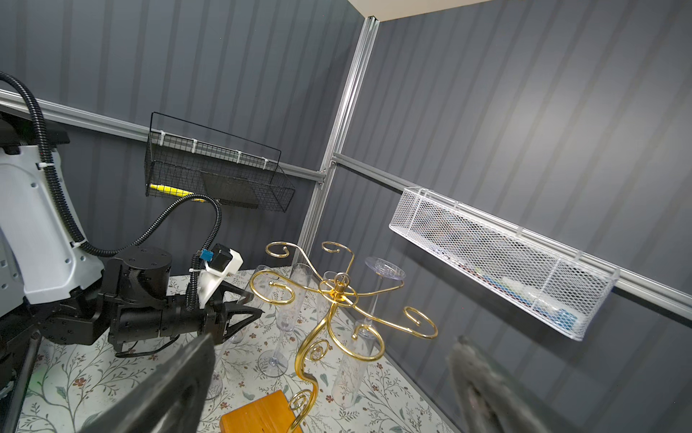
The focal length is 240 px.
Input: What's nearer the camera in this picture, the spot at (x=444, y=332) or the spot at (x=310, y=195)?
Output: The spot at (x=444, y=332) is nearer.
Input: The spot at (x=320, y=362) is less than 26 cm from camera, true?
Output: Nope
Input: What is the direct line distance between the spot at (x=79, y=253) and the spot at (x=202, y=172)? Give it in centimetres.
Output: Around 41.6 cm, point to point.
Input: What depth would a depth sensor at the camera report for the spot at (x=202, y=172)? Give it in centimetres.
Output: About 70.6 cm.
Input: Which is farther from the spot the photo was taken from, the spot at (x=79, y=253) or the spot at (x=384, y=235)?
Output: The spot at (x=384, y=235) is further away.
